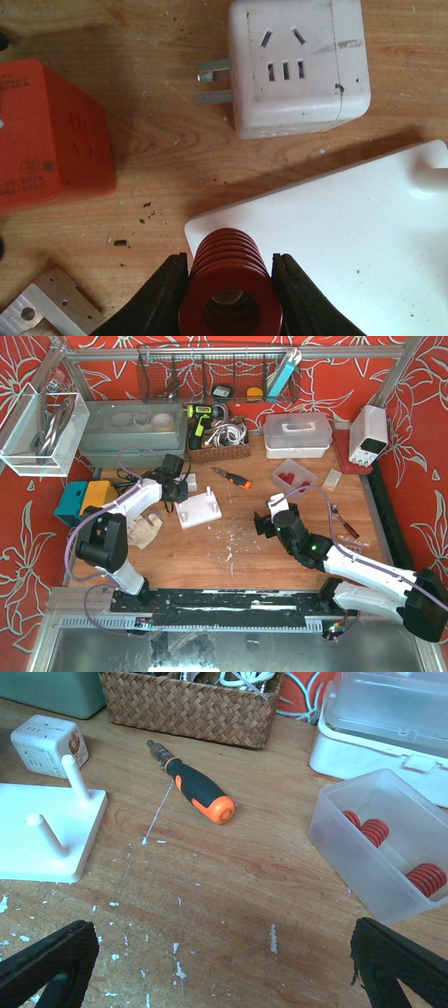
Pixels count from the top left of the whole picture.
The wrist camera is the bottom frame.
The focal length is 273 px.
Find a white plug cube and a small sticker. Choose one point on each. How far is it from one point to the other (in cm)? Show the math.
White plug cube: at (43, 742), depth ≈ 31.4 cm
Small sticker: at (74, 742), depth ≈ 34.7 cm
Offset across the image ≈ 2.2 cm
Depth offset = 34.7 - 31.4 = 3.3 cm
Total distance = sqrt(offset across the image^2 + depth offset^2) = sqrt(2.2^2 + 3.3^2) = 4.0 cm
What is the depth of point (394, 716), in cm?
32.4
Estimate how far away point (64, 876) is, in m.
0.263
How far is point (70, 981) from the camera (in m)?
0.083
